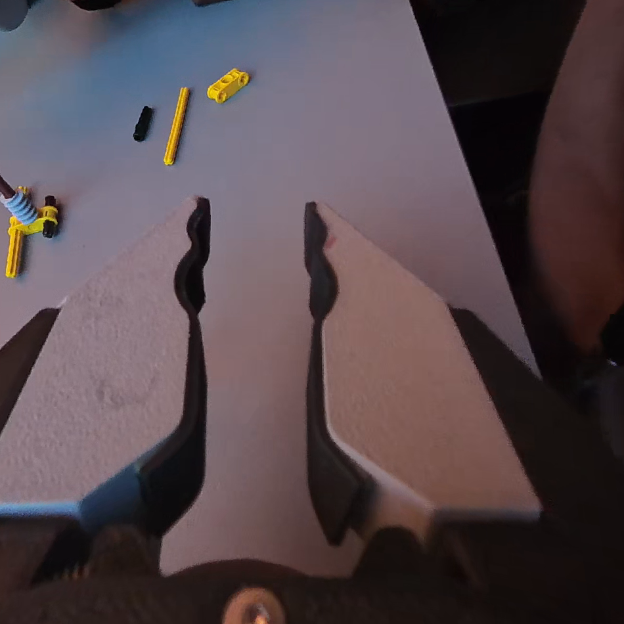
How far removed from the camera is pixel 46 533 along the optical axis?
6.1cm

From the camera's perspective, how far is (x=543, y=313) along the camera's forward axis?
232 mm

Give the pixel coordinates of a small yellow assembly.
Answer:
(25,223)

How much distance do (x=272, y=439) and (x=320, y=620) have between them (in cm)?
12.8

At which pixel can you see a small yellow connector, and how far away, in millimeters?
[228, 85], 262 millimeters

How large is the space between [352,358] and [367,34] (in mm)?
252

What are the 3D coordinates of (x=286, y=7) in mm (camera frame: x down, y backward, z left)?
(-187, -303, 17)

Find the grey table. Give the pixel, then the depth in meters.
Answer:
(312, 46), 0.281 meters

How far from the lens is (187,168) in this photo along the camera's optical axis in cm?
24.6

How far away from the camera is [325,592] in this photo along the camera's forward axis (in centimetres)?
5.6

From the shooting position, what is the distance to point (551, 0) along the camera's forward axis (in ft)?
1.099

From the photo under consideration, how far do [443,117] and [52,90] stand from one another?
0.228 metres

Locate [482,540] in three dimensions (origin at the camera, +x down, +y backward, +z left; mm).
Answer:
(25, -66, -19)

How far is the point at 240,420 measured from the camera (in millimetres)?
185

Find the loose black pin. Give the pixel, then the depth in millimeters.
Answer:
(142, 123), 260 millimeters

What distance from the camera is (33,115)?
0.932ft

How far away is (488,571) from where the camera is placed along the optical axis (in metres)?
0.063
